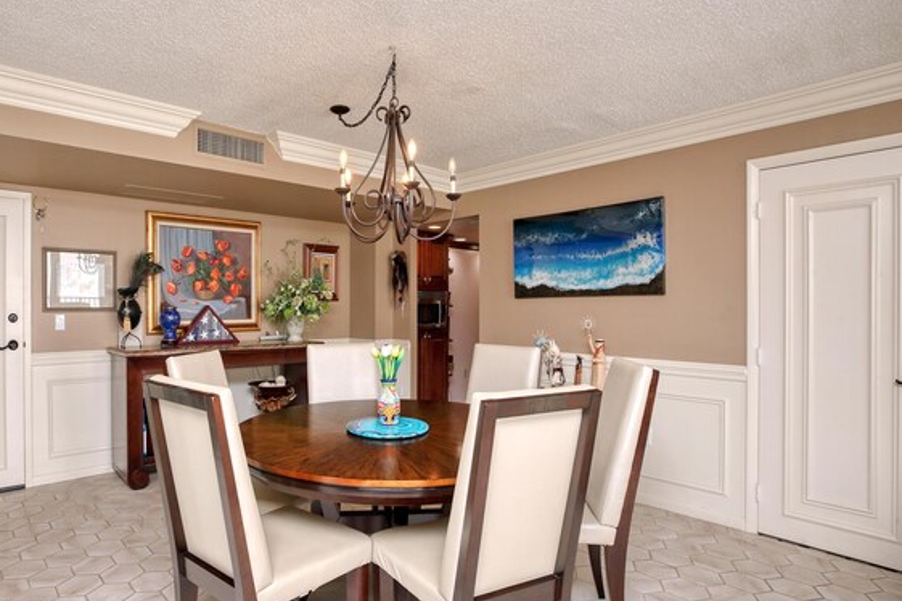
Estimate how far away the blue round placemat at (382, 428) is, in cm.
223.3
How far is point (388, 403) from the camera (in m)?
2.295
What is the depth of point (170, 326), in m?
4.160
